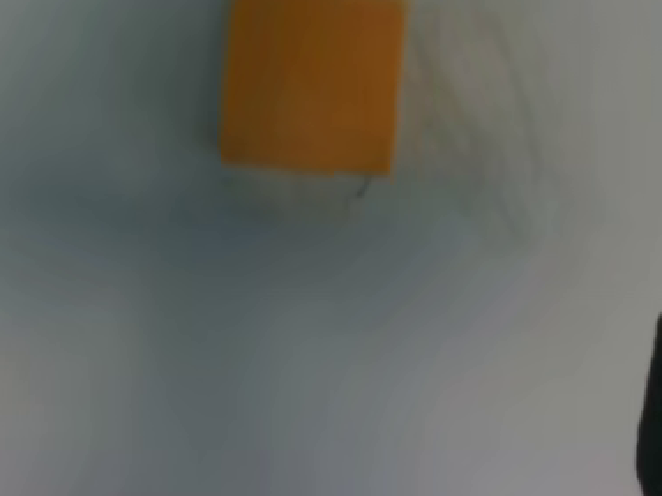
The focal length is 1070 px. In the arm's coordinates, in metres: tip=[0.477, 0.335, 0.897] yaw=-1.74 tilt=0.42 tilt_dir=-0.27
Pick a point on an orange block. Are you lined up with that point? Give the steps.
Orange block: pixel (313, 66)
Spot straight below the gripper: (215, 216)
Error right in the image ≈ 0.020 m
Error up in the image ≈ 0.037 m
Image right, in the arm's axes = (cos(yaw), sin(yaw)) = (cos(-1.74), sin(-1.74)) = (-0.168, -0.986)
Image up, in the arm's axes = (-sin(yaw), cos(yaw)) = (0.986, -0.168)
Move = error right * image right + error up * image up = 0.020 * (-0.168, -0.986) + 0.037 * (0.986, -0.168) = (0.033, -0.026) m
Goal = tip + move = (0.477, 0.335) + (0.033, -0.026) = (0.510, 0.309) m
Length of the move = sqrt(0.033^2 + (-0.026)^2) = 0.042 m
Lined up (within 0.02 m)? 0.042 >= 0.02, so no
